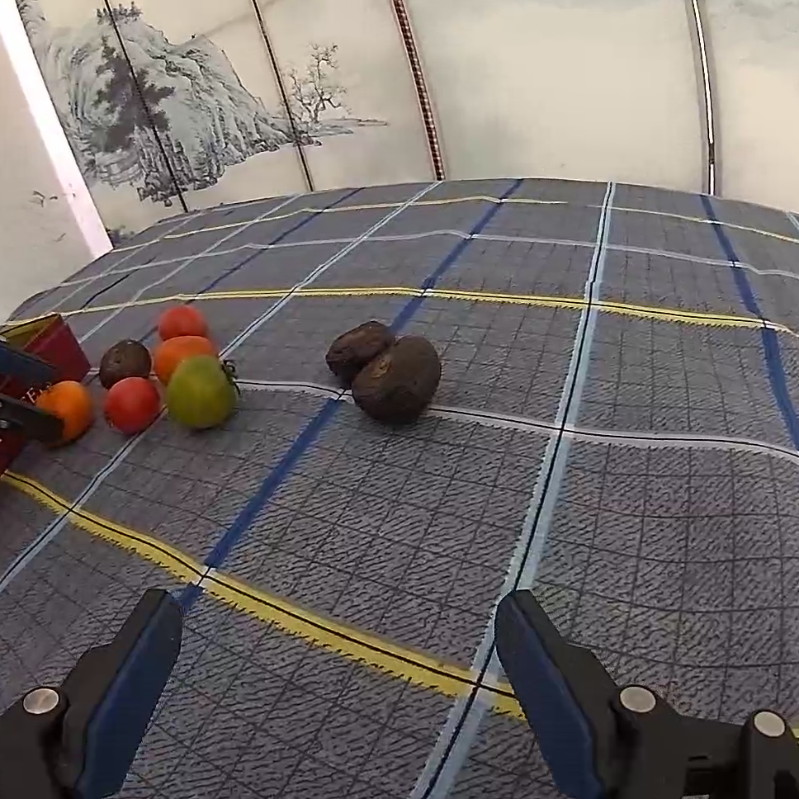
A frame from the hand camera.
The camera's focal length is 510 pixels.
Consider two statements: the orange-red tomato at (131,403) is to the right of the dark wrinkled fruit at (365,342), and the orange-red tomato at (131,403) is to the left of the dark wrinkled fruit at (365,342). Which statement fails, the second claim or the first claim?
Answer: the first claim
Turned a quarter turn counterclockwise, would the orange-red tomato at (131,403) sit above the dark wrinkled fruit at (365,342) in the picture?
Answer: no
